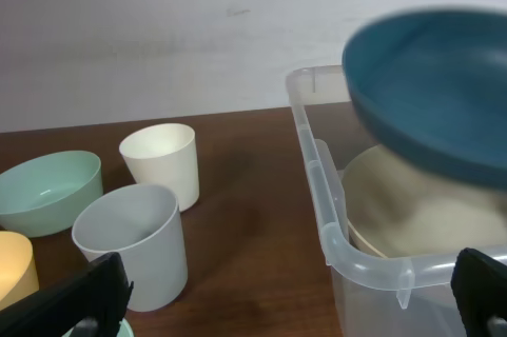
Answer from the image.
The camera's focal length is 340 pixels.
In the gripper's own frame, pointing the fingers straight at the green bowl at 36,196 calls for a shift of 31.4 centimeters to the left and 16.1 centimeters down.
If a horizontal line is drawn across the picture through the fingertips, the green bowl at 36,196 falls above it.
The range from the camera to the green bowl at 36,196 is 41.1 centimeters.
